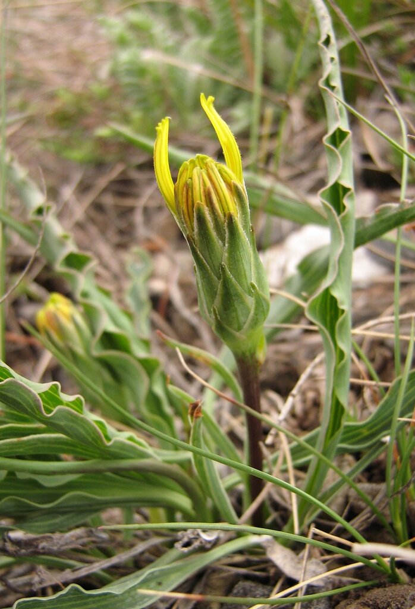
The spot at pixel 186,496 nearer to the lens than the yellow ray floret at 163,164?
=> no
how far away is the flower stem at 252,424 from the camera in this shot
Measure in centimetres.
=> Roughly 11.4 cm from the viewpoint.
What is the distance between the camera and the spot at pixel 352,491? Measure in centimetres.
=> About 12.3 cm from the camera.
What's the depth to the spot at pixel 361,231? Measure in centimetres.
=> 12.1 cm or so.
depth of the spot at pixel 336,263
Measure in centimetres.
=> It's 11.1 cm away.
